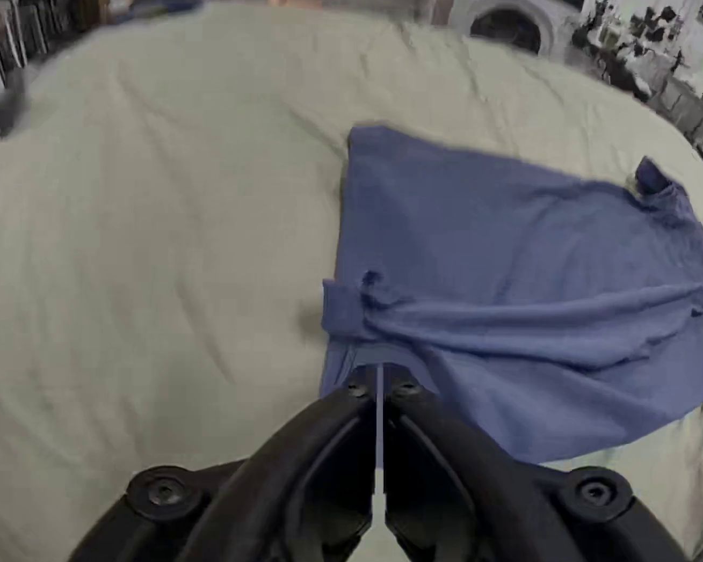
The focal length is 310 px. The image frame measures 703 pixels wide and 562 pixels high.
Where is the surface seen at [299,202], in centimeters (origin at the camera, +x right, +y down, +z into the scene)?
(-4.1, -6.0, 23.1)

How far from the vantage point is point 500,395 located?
0.523 ft

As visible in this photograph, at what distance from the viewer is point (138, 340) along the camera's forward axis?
6.52 inches

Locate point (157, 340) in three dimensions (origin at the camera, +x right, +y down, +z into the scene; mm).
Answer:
(-122, 41, 169)

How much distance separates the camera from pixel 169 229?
0.204m

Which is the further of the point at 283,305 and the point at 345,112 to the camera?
the point at 345,112

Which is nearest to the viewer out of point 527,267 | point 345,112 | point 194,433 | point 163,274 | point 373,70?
point 194,433

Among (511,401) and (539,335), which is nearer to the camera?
(511,401)

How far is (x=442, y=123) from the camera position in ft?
1.023

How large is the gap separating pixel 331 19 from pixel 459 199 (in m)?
0.572

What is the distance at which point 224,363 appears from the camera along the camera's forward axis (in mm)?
171

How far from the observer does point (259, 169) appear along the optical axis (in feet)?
0.794

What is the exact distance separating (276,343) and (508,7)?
1.476 metres

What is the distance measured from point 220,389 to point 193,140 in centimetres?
22.8

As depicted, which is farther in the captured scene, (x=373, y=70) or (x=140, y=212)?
(x=373, y=70)

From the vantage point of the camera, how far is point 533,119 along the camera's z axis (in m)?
0.355

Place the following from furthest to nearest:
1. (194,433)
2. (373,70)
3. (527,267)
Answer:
(373,70), (527,267), (194,433)

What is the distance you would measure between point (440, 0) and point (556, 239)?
1262mm

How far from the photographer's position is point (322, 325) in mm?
187

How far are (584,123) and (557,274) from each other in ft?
1.278

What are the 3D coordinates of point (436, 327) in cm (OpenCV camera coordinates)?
(5.4, 3.1, 19.0)

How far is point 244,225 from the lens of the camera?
21.5 cm

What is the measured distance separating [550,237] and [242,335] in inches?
10.76
